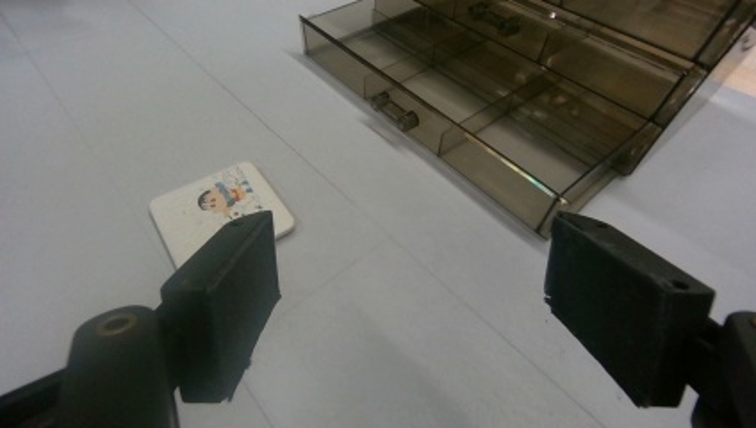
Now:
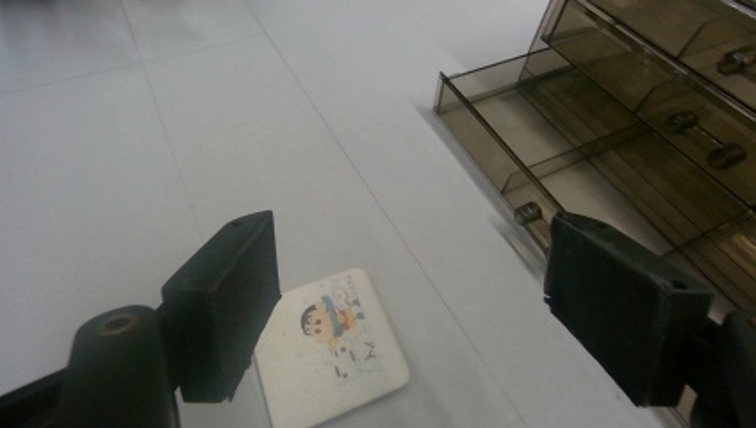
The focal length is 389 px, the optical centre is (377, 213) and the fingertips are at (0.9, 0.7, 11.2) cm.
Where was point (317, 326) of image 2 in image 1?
[212, 203]
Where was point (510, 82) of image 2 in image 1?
[367, 25]
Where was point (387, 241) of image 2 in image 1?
[271, 144]
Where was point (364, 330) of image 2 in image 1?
[253, 199]
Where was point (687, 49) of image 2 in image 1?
out of view
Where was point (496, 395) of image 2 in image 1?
[369, 225]
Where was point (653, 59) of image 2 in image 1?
out of view
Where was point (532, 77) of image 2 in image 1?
[387, 20]
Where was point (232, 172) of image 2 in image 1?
[127, 118]
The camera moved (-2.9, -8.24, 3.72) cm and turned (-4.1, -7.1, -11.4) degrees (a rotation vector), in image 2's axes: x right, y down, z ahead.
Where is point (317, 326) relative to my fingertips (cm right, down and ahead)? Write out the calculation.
Match in image 1: (212, 203)
Lens distortion: small
With the camera's turn undone = (212, 203) rotated by (4.1, 7.1, 11.4) degrees = (273, 150)
Shift in y = 150 - 326 = -176 px
Pixels from centre = 150 - 213 = -63 px
Depth = (focal length * move down - pixels from centre * move ahead) / shift = (389 * (-8.24) - (-63) * 3.72) / (-176) = (-3205.36 - (-234.36)) / (-176) = -2971 / (-176) = 16.9 cm
Right of the camera = (x - centre x) * depth / focal length = (317 - 377) * 16.9 / 389 = -2.6 cm
Down from the camera = (y - centre y) * depth / focal length = (326 - 213) * 16.9 / 389 = 4.9 cm
Offset = (right, down, depth) - fingertips = (-2.6, 4.9, 16.9) - (0.9, 0.7, 11.2) = (-3.5, 4.2, 5.7) cm
Between the fingers? no
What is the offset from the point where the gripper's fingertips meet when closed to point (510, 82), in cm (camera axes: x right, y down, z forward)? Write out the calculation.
Match in image 1: (367, 25)
Lens distortion: small
With the camera's turn undone = (367, 25) rotated by (4.1, 7.1, 11.4) degrees = (458, -6)
Shift in y = -6 - 82 = -88 px
Pixels from centre = -6 - 213 = -219 px
Depth = (focal length * move down - pixels from centre * move ahead) / shift = (389 * (-8.24) - (-219) * 3.72) / (-88) = (-3205.36 - (-814.68)) / (-88) = -2390.68 / (-88) = 27.2 cm
Right of the camera = (x - centre x) * depth / focal length = (510 - 377) * 27.2 / 389 = 9.3 cm
Down from the camera = (y - centre y) * depth / focal length = (82 - 213) * 27.2 / 389 = -9.2 cm
Offset = (right, down, depth) - fingertips = (9.3, -9.2, 27.2) - (0.9, 0.7, 11.2) = (8.4, -9.9, 16.0) cm
Between the fingers? no
